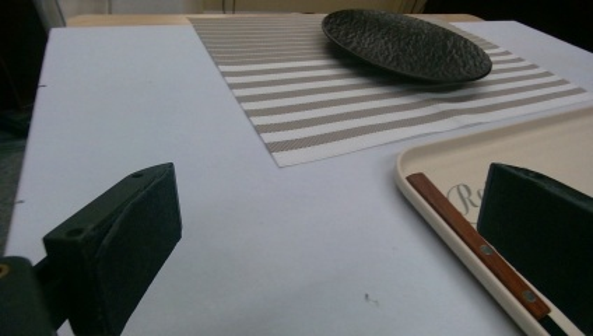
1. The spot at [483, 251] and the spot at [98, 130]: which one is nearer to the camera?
The spot at [483, 251].
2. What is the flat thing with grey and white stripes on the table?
It is a placemat.
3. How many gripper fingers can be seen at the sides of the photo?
There are two gripper fingers.
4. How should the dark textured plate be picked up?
Grip its rim and keep it level.
